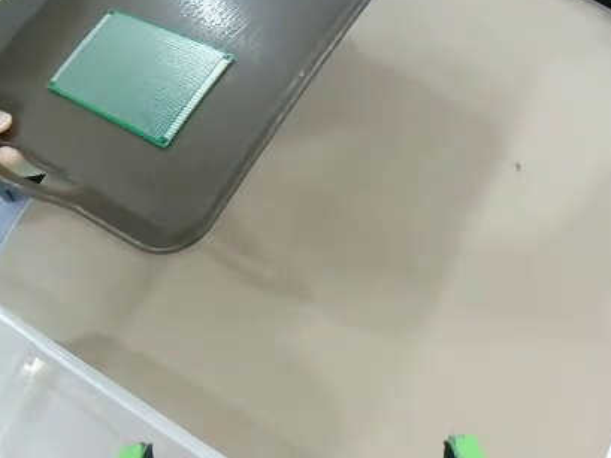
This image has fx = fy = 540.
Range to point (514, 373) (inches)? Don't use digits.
sixteen inches
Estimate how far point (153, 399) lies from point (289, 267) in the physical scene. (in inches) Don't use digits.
six inches
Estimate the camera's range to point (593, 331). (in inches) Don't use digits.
seventeen inches
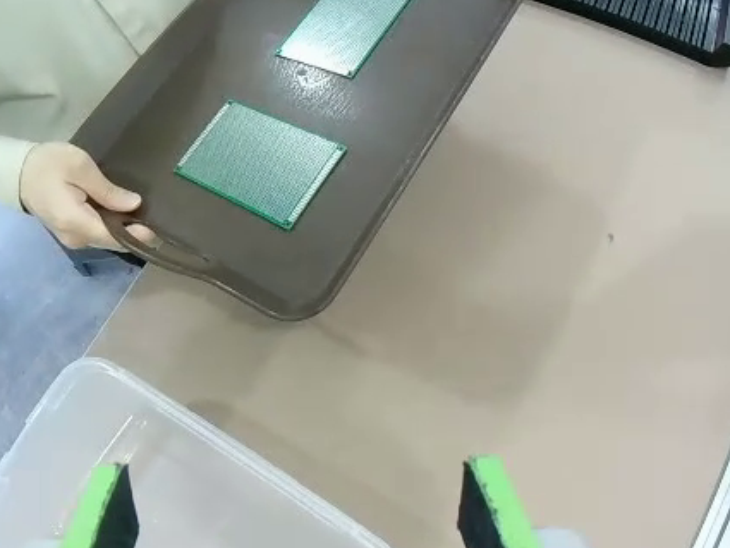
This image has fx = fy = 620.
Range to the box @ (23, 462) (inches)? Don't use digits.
eighteen inches
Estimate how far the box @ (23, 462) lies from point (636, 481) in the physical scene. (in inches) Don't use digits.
twenty-one inches
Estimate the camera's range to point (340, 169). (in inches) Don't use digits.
eighteen inches
